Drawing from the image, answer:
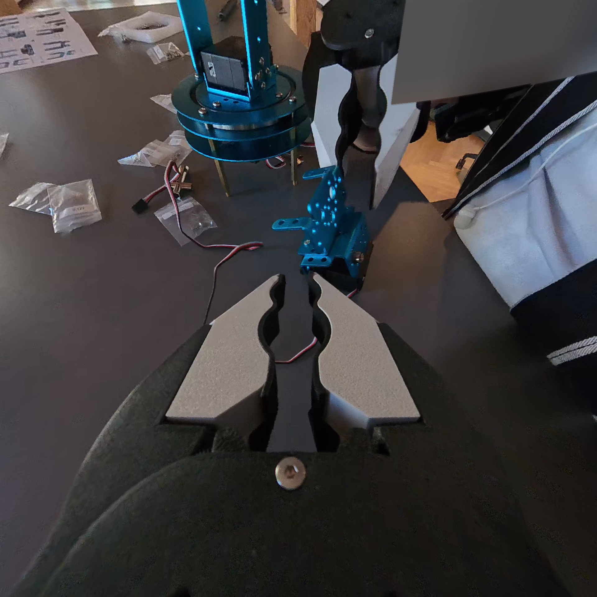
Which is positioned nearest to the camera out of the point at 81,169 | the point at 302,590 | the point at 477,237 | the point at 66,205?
the point at 302,590

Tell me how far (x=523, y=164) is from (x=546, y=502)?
0.703 ft

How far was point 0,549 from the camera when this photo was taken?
0.12m

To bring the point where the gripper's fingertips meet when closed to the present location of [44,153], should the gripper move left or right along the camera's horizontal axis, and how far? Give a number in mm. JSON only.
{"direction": "left", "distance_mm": 307}

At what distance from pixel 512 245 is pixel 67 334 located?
33.5cm

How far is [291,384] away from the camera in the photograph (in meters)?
0.16

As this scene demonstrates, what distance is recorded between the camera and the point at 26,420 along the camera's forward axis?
0.15m

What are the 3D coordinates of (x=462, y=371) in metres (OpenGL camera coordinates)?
(0.108, -0.048, -0.165)

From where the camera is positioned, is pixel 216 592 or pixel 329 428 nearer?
pixel 216 592

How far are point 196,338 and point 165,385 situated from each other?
0.066 ft

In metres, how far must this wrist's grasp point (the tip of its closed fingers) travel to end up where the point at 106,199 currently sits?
0.24

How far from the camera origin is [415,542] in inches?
1.63

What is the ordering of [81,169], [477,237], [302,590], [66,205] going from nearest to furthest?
1. [302,590]
2. [477,237]
3. [66,205]
4. [81,169]

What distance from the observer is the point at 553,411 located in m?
0.15

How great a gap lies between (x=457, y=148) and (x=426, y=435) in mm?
2774

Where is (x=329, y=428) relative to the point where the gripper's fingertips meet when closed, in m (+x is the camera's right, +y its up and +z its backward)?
(0.019, -0.091, 0.005)

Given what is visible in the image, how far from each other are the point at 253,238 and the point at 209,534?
0.689ft

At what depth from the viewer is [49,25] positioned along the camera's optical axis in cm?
57.0

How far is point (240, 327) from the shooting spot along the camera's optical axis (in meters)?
0.09

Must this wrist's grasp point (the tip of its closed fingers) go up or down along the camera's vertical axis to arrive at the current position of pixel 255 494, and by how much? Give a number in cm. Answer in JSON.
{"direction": "down", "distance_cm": 5.1}

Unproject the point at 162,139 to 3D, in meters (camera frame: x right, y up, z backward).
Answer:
(-0.173, 0.202, -0.318)

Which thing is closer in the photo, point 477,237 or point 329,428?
point 329,428

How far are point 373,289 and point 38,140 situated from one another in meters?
0.45

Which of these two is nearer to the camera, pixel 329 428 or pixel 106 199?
pixel 329 428

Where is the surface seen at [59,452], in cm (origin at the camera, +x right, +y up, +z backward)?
(-13.7, -8.8, -14.4)

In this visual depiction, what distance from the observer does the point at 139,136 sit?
0.32 m

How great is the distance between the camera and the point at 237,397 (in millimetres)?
69
